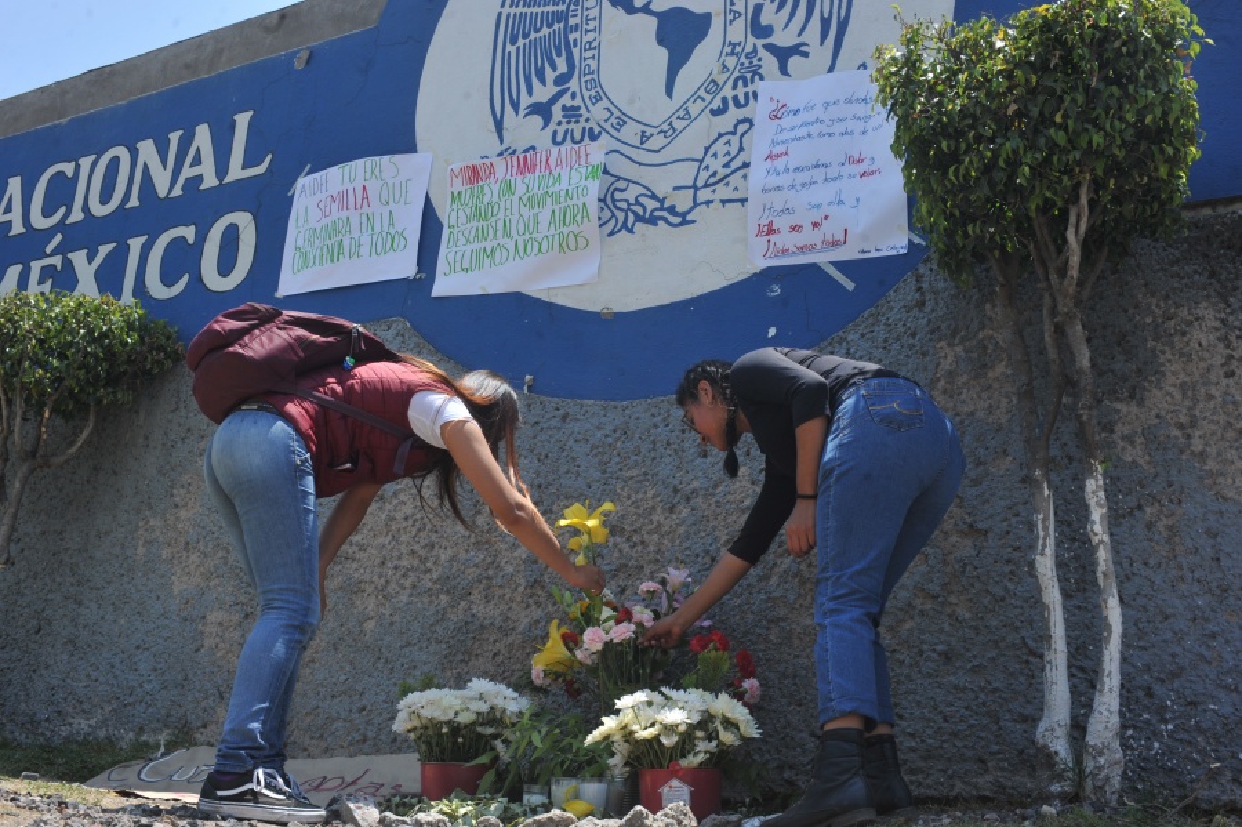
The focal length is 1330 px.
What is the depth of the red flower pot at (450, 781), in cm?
395.9
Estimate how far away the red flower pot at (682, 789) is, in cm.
356.2
